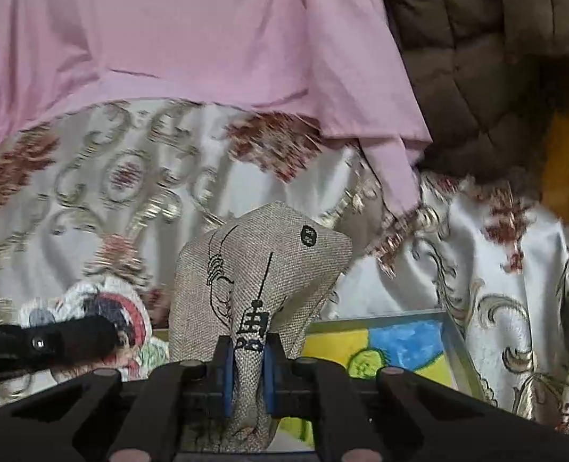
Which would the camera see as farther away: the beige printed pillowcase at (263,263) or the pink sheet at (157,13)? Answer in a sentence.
Between the pink sheet at (157,13) and the beige printed pillowcase at (263,263), the one that lies farther from the camera is the pink sheet.
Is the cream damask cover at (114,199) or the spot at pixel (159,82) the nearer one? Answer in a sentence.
From the camera's viewpoint, the closer of the cream damask cover at (114,199) and the spot at pixel (159,82) is the cream damask cover at (114,199).
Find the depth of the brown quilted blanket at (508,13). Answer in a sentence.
From the look of it, the brown quilted blanket at (508,13) is 12.4 inches from the camera.
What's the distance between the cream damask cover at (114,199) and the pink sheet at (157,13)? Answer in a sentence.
The distance from the cream damask cover at (114,199) to the pink sheet at (157,13) is 18.4 inches.
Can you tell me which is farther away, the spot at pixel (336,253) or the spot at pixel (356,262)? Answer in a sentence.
Between the spot at pixel (336,253) and the spot at pixel (356,262), the greater distance from the camera belongs to the spot at pixel (356,262).
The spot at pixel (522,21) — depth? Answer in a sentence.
The spot at pixel (522,21) appears at a camera distance of 11.6 inches.
